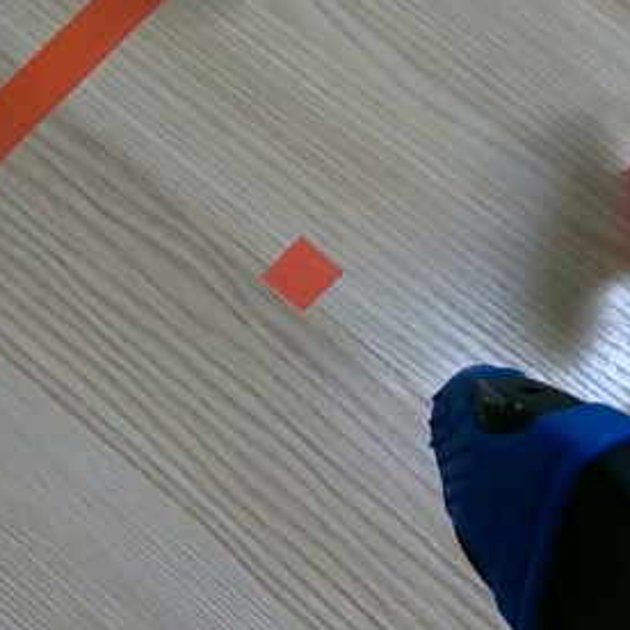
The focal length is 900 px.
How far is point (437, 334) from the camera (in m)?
0.308
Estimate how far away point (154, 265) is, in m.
0.310
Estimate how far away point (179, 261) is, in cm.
31.1
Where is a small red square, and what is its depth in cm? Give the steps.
Location: (302, 275)
Edges: (282, 295), (322, 254)
Apparent size = √((322 − 282)² + (295 − 254)²) = 57 px
True size ≈ 2.0 cm
Depth = focal length × true size / apparent size = 900 × 2.0 / 57 = 31.6 cm
